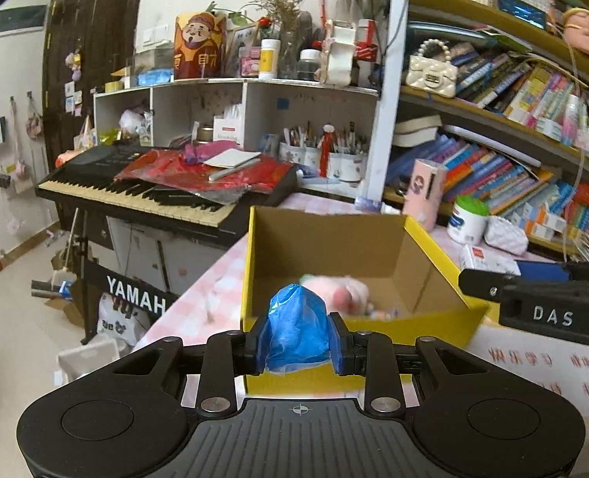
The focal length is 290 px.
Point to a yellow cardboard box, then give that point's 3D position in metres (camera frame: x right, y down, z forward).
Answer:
(434, 249), at (0.178, 0.012, 0.340)

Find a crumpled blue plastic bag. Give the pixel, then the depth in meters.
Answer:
(297, 327), 0.128 meters

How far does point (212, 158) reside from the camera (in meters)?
0.744

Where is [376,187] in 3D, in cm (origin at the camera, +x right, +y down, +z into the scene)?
(21.0, -13.2, 71.5)

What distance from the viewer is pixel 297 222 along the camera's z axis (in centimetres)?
40.4

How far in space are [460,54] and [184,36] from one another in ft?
2.566

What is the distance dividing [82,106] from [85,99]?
0.062 metres

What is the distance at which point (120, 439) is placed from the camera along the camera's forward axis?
0.041m

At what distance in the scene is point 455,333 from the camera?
24.3 cm

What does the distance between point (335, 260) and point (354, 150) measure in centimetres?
55.9

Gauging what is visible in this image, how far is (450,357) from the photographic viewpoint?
0.079 metres

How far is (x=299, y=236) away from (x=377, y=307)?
0.153 metres

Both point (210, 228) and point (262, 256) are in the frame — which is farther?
point (210, 228)

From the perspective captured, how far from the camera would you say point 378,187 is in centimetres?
71.3

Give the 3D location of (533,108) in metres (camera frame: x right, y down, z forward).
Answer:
(0.653, -0.370, 0.535)

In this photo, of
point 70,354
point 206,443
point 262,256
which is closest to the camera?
point 206,443

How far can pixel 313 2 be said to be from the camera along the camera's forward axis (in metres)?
0.703

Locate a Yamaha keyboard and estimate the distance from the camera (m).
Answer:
[138,192], 0.669 m

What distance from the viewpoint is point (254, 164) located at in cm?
73.7

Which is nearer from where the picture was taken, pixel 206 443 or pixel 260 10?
pixel 206 443
